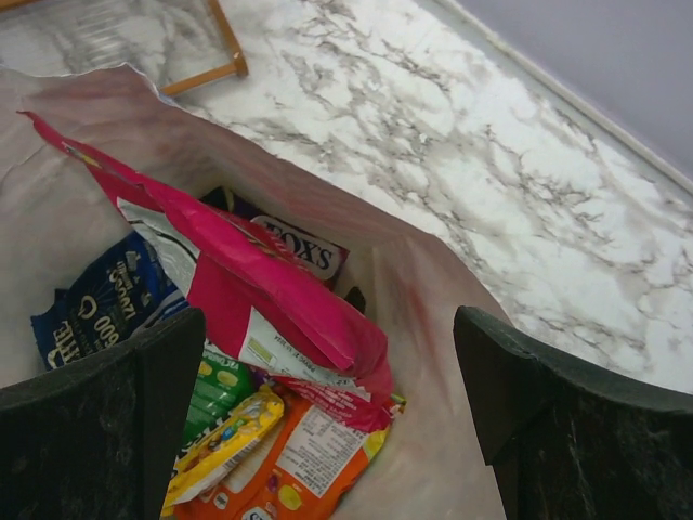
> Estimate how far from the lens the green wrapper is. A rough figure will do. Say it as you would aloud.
Thirty-six centimetres
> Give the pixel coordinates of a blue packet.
(x=97, y=303)
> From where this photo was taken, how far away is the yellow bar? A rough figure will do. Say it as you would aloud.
Thirty-one centimetres
